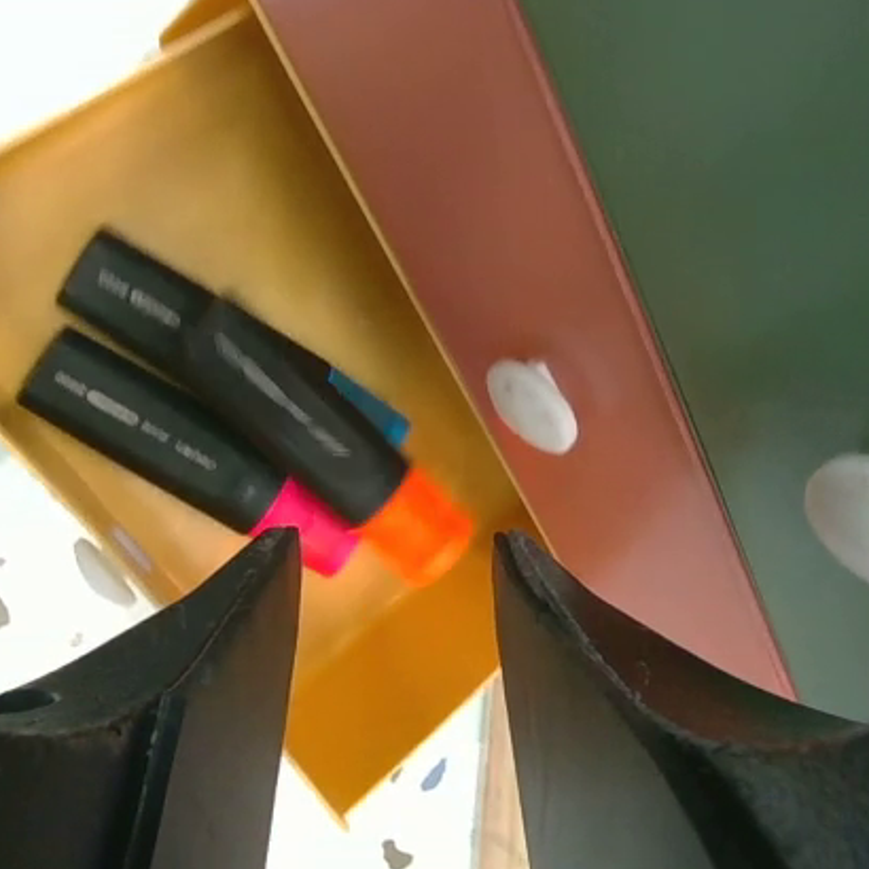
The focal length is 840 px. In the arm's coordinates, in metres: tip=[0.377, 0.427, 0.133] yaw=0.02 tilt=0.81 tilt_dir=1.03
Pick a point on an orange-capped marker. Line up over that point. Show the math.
Orange-capped marker: at (321, 424)
Where the gripper would land: (224, 447)
Error right in the picture ≈ 0.023 m
Error up in the picture ≈ 0.007 m
Picture right, in the arm's axes = (cos(yaw), sin(yaw)) = (cos(0.02), sin(0.02)) = (1.000, 0.020)
Picture up, in the arm's axes = (-sin(yaw), cos(yaw)) = (-0.020, 1.000)
Move = error right * picture right + error up * picture up = 0.023 * (1.000, 0.020) + 0.007 * (-0.020, 1.000) = (0.023, 0.007) m
Target = tip + move = (0.377, 0.427) + (0.023, 0.007) = (0.400, 0.434) m
Distance to move = sqrt(0.023^2 + 0.007^2) = 0.024 m
Already lined up (within 0.02 m)? 0.024 >= 0.02, so no
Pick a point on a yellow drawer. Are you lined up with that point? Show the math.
Yellow drawer: at (193, 202)
Where the gripper would land: (224, 447)
Error right in the picture ≈ -0.002 m
Error up in the picture ≈ 0.067 m
Picture right, in the arm's axes = (cos(yaw), sin(yaw)) = (cos(0.02), sin(0.02)) = (1.000, 0.020)
Picture up, in the arm's axes = (-sin(yaw), cos(yaw)) = (-0.020, 1.000)
Move = error right * picture right + error up * picture up = -0.002 * (1.000, 0.020) + 0.067 * (-0.020, 1.000) = (-0.003, 0.067) m
Target = tip + move = (0.377, 0.427) + (-0.003, 0.067) = (0.374, 0.494) m
Distance to move = sqrt((-0.003)^2 + 0.067^2) = 0.067 m
Lined up (within 0.02 m)? 0.067 >= 0.02, so no
